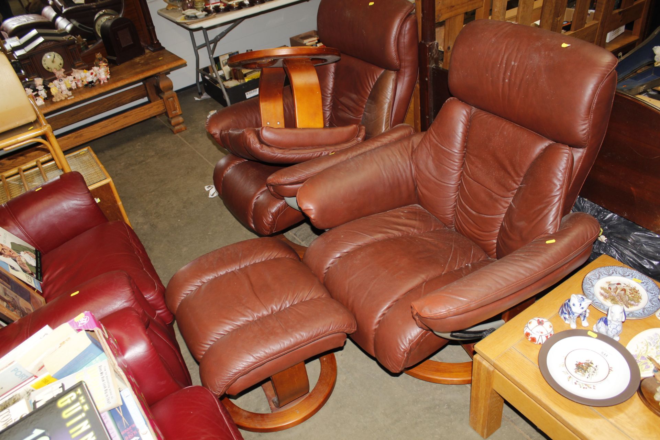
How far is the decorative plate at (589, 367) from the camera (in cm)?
121.9
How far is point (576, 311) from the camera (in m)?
1.34
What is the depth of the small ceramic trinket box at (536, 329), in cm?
133.1
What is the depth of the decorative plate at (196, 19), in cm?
335.2
